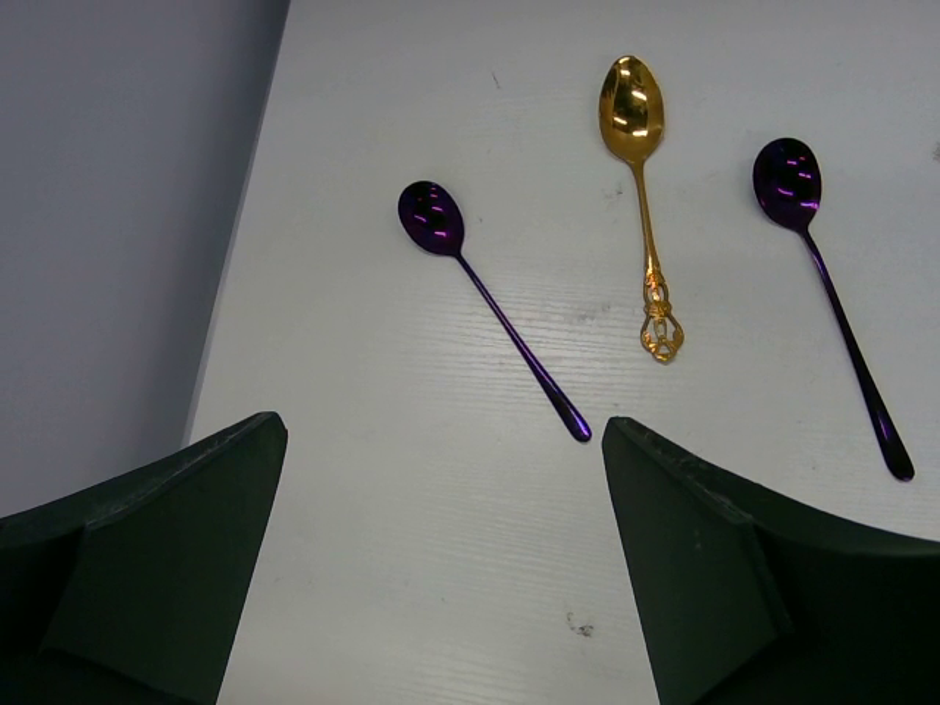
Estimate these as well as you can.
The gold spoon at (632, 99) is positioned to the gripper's right.
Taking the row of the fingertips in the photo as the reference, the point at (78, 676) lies below it.
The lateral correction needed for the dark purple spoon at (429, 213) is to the left.
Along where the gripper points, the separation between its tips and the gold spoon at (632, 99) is 0.285 m.
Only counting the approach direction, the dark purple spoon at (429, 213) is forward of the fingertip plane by 0.240 m.
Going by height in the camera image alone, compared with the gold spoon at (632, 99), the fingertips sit lower.
